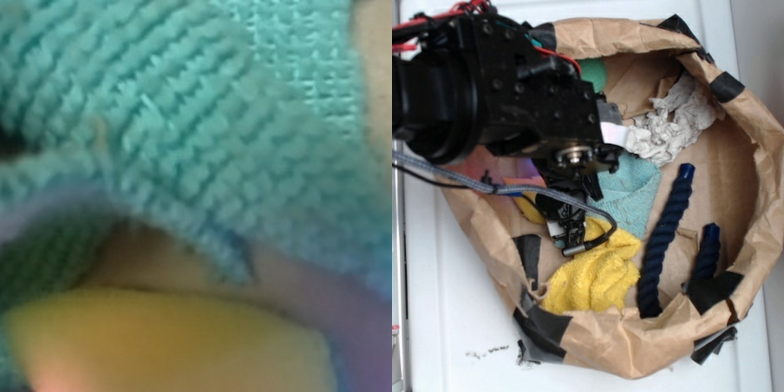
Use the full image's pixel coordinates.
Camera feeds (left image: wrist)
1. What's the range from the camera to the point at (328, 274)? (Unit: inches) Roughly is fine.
2 in.
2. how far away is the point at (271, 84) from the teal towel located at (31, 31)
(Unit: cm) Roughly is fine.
2 cm.
